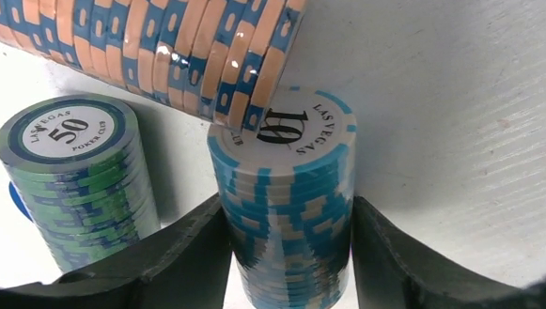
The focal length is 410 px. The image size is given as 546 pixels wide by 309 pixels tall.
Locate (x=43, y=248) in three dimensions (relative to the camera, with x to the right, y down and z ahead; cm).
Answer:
(-12.4, 5.1, 22.9)

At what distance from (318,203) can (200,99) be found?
0.130 feet

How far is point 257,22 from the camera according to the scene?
0.077 meters

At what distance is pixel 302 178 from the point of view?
0.097 metres

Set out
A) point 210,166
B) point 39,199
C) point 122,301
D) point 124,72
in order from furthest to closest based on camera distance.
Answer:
point 210,166
point 39,199
point 124,72
point 122,301

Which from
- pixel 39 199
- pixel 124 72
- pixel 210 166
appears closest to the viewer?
pixel 124 72

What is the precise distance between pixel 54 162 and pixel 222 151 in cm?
5.3

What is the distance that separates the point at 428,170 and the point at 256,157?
2.50 inches

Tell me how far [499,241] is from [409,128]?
6.2 cm

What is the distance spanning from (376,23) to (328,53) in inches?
0.61

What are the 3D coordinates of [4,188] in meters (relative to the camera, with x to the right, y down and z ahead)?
(-0.126, 0.016, 0.200)

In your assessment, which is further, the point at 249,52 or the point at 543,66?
the point at 543,66

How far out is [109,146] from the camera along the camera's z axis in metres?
0.127

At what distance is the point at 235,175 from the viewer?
0.100m

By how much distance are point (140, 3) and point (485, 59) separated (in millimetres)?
85

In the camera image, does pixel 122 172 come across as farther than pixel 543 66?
Yes

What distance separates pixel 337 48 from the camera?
112 millimetres

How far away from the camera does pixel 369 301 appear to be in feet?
0.325

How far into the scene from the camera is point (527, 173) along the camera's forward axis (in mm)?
122

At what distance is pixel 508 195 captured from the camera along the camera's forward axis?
129 millimetres

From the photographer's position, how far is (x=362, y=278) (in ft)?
0.371

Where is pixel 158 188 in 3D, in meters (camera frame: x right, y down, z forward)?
(-0.047, 0.014, 0.171)

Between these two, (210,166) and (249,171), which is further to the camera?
(210,166)
